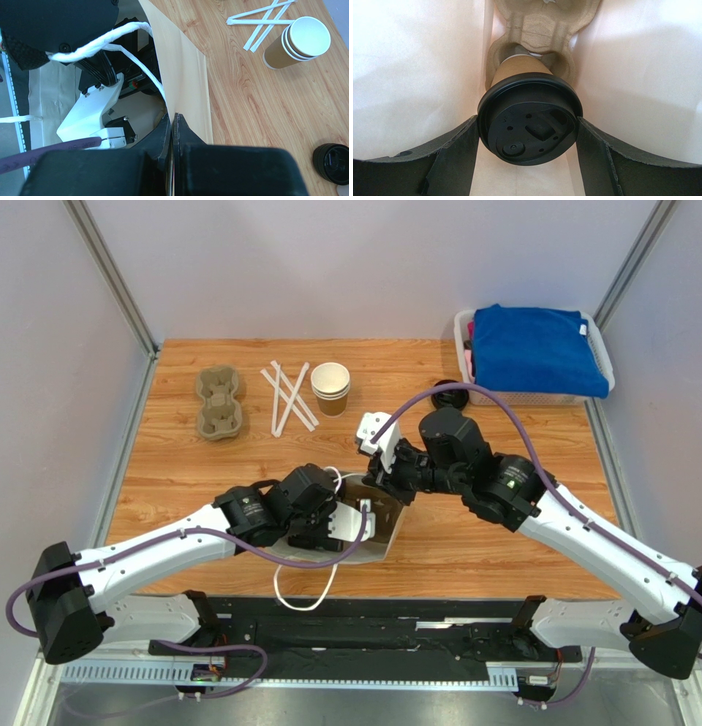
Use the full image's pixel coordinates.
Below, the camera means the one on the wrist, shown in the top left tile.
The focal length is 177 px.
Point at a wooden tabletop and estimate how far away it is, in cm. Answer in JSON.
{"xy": [245, 106], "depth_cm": 43.7}
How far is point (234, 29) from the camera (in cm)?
47.6
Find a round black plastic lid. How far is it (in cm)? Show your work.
Location: (332, 163)
Edge pixels: (330, 143), (330, 181)
Span in pixels = 181 − 143 = 38 px
Real span ≈ 8.5 cm
Distance from the camera = focal length × real span / span in pixels = 177 × 8.5 / 38 = 39.6 cm
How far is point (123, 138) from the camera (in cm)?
13.7
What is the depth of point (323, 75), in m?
0.479
